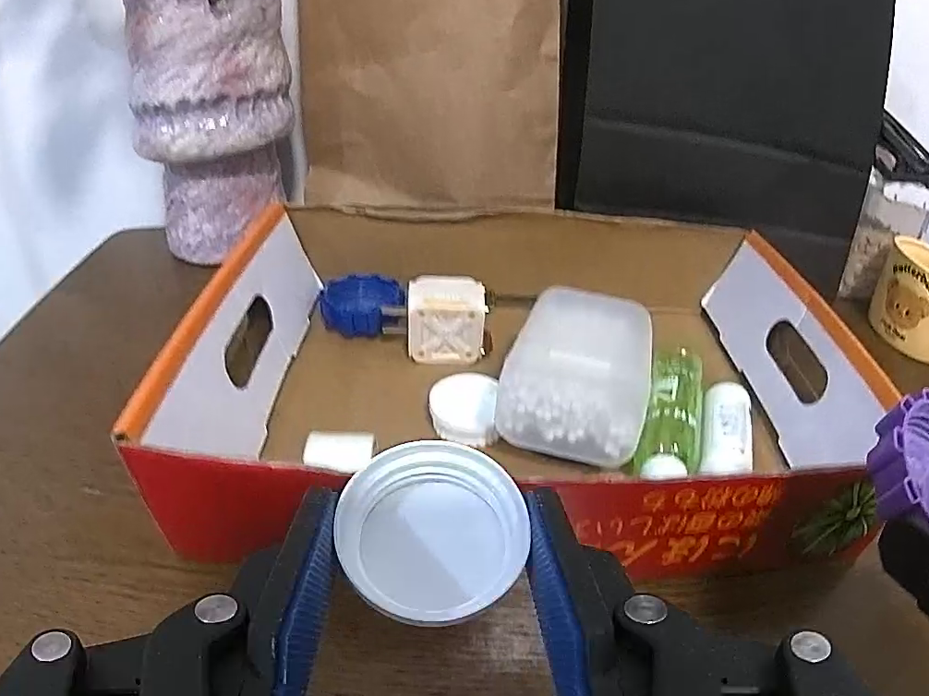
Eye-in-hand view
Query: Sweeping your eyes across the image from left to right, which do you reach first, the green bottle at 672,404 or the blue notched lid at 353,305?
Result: the blue notched lid
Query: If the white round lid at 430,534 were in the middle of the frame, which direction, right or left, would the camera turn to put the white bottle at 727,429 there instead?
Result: right
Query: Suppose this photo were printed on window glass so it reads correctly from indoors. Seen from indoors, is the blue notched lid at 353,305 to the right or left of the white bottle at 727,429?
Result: left
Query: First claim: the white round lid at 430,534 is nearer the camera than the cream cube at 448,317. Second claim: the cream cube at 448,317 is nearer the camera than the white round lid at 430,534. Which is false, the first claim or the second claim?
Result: the second claim
